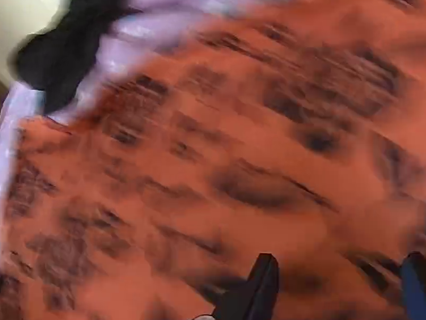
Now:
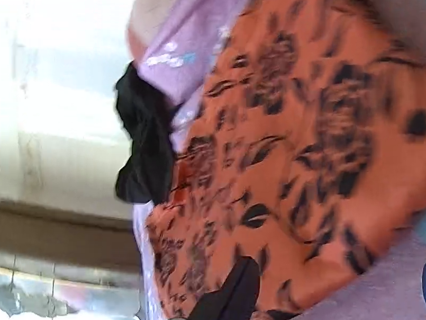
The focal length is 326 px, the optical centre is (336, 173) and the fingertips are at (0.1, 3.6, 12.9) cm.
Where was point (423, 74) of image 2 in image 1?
out of view
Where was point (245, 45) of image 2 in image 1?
[291, 17]
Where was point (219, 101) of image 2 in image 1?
[201, 52]
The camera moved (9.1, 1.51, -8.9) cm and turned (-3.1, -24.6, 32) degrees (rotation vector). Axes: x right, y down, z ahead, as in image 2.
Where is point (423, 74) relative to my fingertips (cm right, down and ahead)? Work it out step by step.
Match in image 1: out of view, so can't triangulate
Depth ≈ 11.1 cm
Right of the camera ≈ 3.1 cm
Down from the camera ≈ -3.6 cm
From the fingertips = (right, down, depth) − fingertips = (3.1, -3.6, 11.1) − (0.1, 3.6, 12.9) = (3.0, -7.2, -1.8) cm
Is that point where the fingertips would close? no
